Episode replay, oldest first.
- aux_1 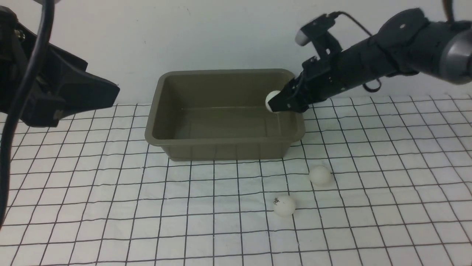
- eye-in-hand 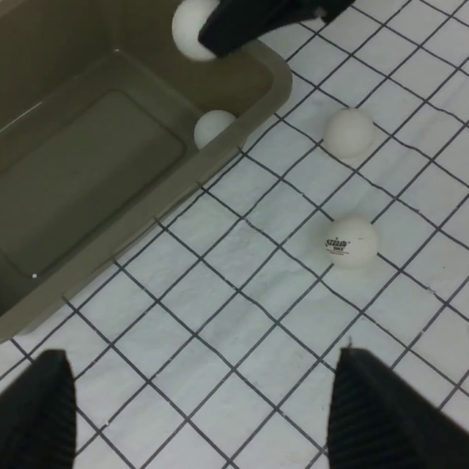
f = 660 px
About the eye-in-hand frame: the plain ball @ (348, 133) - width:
4.0 cm.
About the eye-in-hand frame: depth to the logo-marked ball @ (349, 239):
47.4 cm.
